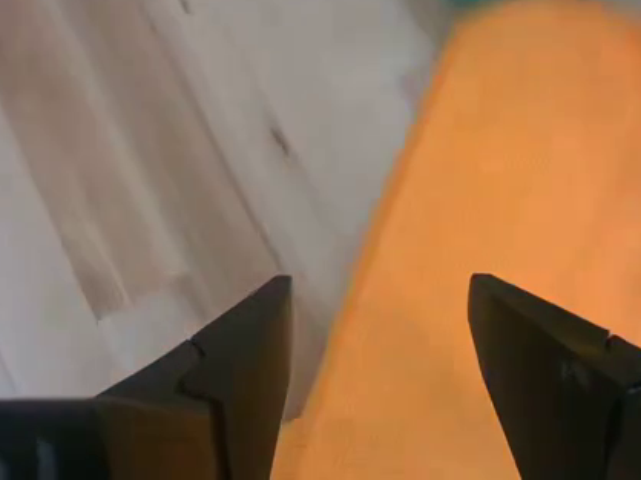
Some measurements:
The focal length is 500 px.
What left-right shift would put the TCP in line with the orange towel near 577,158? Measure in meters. right by 0.083
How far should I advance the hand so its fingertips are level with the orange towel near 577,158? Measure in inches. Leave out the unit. 3.5
